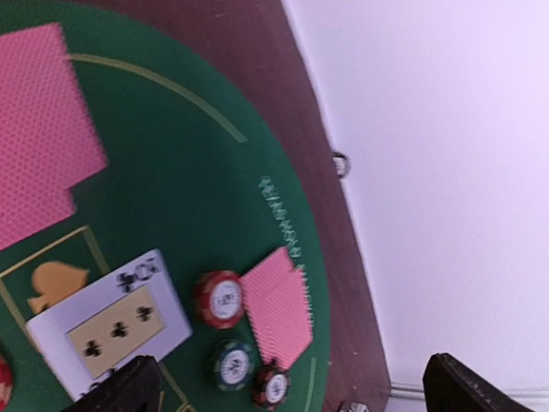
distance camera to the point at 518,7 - 23.6cm
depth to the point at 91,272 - 14.7cm
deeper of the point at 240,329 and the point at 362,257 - the point at 362,257
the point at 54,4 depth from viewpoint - 12.7cm
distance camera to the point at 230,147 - 24.4cm
